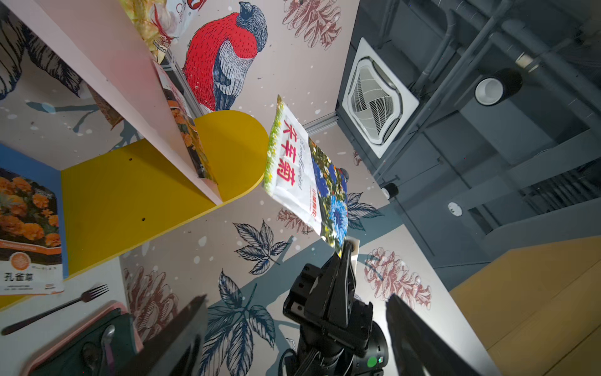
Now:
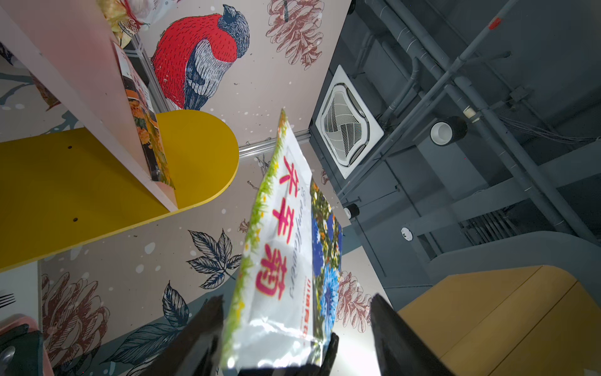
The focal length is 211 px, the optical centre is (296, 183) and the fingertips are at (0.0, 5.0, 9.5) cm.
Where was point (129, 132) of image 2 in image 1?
[175, 137]
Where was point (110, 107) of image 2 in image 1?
[159, 117]
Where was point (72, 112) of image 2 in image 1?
[133, 124]
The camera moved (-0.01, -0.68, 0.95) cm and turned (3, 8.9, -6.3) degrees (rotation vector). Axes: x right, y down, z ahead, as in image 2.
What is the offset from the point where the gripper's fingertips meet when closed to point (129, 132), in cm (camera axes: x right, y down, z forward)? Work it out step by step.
Match in image 1: (175, 137)
Lens distortion: small
Corrected for the turn = (175, 137) rotated by (-3, -8.9, 6.3) degrees = (135, 128)
Parallax in x = 135 - 129 = 6 px, too small to triangulate
Depth ≈ 22.8 cm
Right of the camera ≈ -18.1 cm
Down from the camera ≈ -5.2 cm
Offset = (right, down, depth) - fingertips = (-18.1, -5.2, 22.8) - (0.0, 5.0, 9.5) = (-18.1, -10.2, 13.3) cm
If I closed now, would that point be between the fingertips? no
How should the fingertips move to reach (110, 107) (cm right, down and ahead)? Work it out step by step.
Match in image 1: (159, 117)
Lens distortion: small
Corrected for the turn = (159, 117) rotated by (-3, -8.9, 6.3) degrees = (119, 104)
Parallax in x = 119 - 110 = 9 px, too small to triangulate
Depth ≈ 19.8 cm
Right of the camera ≈ -17.5 cm
Down from the camera ≈ -6.7 cm
Offset = (right, down, depth) - fingertips = (-17.5, -6.7, 19.8) - (0.0, 5.0, 9.5) = (-17.5, -11.7, 10.3) cm
If I closed now, would that point be between the fingertips? no
